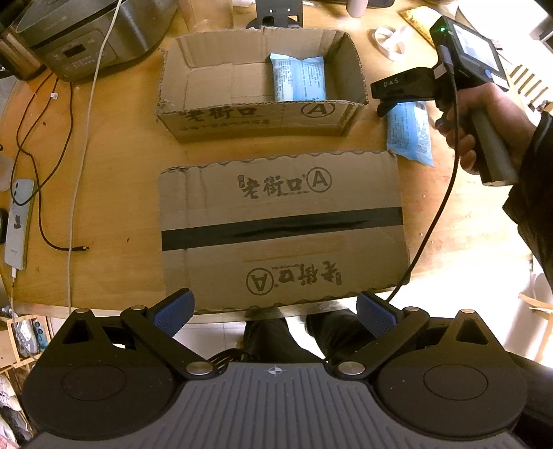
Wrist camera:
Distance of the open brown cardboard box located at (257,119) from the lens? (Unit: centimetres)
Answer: 26.3 centimetres, roughly.
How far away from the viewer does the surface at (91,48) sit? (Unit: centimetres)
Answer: 21.4 centimetres, roughly.
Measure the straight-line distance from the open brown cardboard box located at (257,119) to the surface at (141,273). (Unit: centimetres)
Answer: It comes to 23.1 centimetres.
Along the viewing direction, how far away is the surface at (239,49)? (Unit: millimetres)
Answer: 283 millimetres, roughly.
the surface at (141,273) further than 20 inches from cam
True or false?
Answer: false
